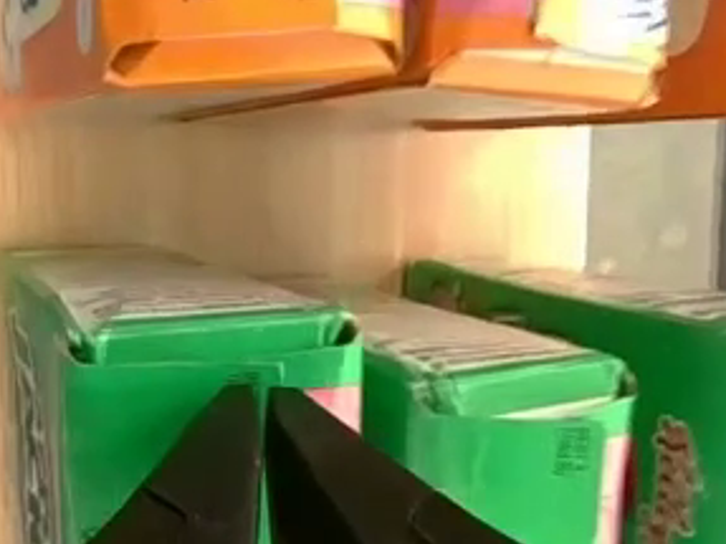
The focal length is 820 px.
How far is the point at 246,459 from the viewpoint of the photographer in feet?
0.268

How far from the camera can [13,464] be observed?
0.186 metres

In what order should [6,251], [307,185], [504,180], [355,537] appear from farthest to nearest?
[504,180], [307,185], [6,251], [355,537]

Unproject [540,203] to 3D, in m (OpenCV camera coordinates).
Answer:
(0.054, -0.021, 0.278)

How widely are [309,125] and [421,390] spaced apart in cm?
13.1

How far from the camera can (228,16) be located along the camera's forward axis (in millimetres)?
98

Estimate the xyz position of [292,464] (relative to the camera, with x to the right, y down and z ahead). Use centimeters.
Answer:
(-0.8, 2.0, 8.6)

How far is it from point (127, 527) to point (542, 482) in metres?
0.080

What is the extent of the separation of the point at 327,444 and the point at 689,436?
0.102 metres

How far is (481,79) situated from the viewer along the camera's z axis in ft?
0.393

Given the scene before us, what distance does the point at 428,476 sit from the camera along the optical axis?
12.3 centimetres

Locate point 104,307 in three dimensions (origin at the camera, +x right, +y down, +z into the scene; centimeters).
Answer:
(-3.6, 0.5, 11.0)

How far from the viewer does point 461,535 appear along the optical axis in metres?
0.069

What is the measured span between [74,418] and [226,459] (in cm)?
2.9

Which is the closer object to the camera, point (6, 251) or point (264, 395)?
point (264, 395)

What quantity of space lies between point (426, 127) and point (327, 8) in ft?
0.495

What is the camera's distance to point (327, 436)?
8.9 cm

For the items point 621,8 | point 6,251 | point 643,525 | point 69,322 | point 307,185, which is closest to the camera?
point 69,322

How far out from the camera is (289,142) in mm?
236

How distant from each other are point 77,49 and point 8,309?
9.9 centimetres

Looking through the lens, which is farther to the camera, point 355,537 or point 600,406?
point 600,406

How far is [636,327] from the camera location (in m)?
0.178

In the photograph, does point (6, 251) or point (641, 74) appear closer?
point (641, 74)
